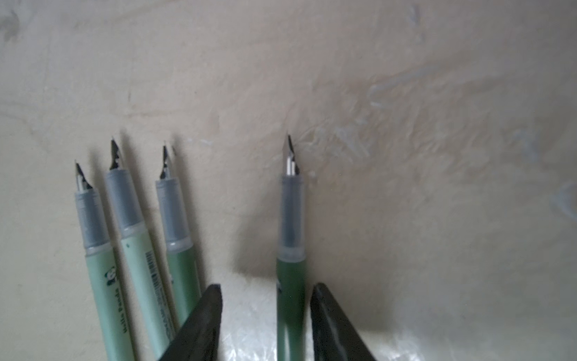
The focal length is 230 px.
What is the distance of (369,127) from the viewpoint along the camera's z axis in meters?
0.093

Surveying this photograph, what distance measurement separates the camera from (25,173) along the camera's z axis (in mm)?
126

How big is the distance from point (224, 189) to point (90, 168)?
79 mm

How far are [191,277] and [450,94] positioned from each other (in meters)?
0.123

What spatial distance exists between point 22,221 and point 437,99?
225mm

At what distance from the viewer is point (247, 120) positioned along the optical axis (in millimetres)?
100

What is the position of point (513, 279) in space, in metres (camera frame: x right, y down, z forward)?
(0.077, 0.031, 0.091)

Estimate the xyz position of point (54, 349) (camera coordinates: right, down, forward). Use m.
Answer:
(-0.141, 0.095, 0.134)

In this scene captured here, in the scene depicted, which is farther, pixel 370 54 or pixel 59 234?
pixel 59 234

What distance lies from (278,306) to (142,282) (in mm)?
64

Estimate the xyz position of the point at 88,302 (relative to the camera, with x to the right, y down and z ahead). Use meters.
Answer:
(-0.113, 0.064, 0.126)

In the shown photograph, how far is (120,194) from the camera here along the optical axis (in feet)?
0.345

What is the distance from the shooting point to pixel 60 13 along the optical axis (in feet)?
0.367

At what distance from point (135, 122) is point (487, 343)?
0.554 feet

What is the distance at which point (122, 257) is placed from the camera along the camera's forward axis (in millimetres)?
119

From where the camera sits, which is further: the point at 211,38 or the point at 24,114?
the point at 24,114

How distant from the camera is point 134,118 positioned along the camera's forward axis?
11.0 cm

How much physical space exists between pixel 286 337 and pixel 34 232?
0.157 m

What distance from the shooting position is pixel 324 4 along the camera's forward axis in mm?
91

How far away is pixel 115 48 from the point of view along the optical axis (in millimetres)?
108

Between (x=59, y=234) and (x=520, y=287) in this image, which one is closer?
(x=520, y=287)
